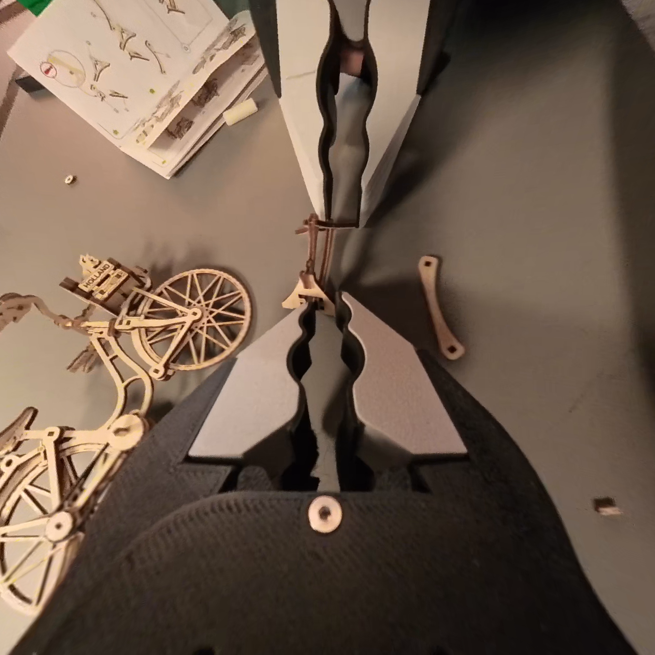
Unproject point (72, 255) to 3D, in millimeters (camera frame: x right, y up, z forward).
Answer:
(-216, 61, 232)

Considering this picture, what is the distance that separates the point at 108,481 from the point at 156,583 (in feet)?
0.421

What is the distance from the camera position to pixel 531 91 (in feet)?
0.537

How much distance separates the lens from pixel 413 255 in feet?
0.507

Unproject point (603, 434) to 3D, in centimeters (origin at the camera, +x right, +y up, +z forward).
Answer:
(11.2, -4.3, 11.1)

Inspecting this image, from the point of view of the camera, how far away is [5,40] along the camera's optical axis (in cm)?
42.0

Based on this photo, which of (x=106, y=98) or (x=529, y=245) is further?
(x=106, y=98)

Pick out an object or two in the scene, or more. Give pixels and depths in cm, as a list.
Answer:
- wooden bicycle model (193, 314): 16.6 cm
- loose curved wooden strip (433, 306): 14.0 cm
- instruction booklet (142, 78): 25.0 cm
- grey table (531, 248): 13.9 cm
- small nut (70, 179): 26.4 cm
- tiny wooden block (607, 510): 10.2 cm

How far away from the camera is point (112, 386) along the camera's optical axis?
0.182 metres

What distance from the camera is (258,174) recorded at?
8.02 inches

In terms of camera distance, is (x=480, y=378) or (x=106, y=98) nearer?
(x=480, y=378)

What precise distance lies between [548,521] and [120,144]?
1.209 ft

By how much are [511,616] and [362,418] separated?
0.135 feet

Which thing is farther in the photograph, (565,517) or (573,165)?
(573,165)

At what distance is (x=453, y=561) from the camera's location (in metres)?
0.045

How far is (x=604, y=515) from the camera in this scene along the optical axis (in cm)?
10.5

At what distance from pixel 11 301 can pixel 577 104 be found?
0.317 m

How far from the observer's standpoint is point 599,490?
0.107m
